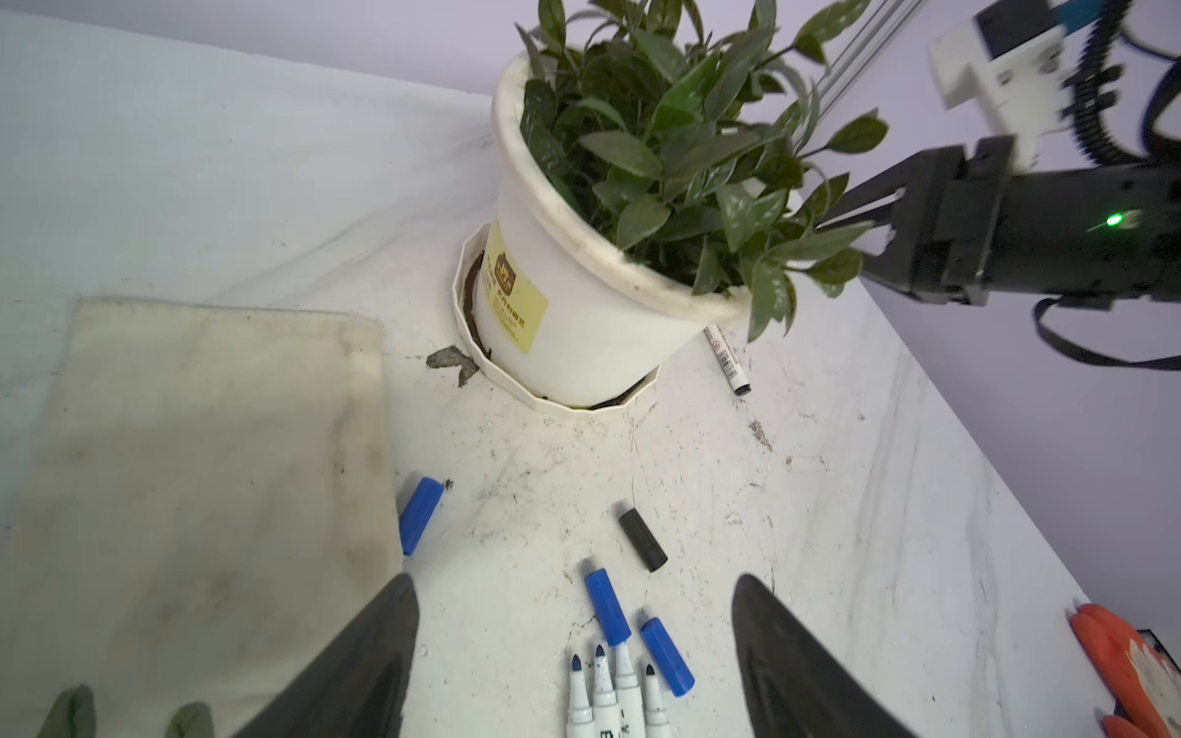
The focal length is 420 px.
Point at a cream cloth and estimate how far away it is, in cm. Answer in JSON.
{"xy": [191, 478], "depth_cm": 18.0}
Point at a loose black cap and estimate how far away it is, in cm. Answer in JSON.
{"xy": [641, 539], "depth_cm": 25.2}
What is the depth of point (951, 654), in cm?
32.4
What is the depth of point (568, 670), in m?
0.212
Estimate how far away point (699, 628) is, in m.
0.251
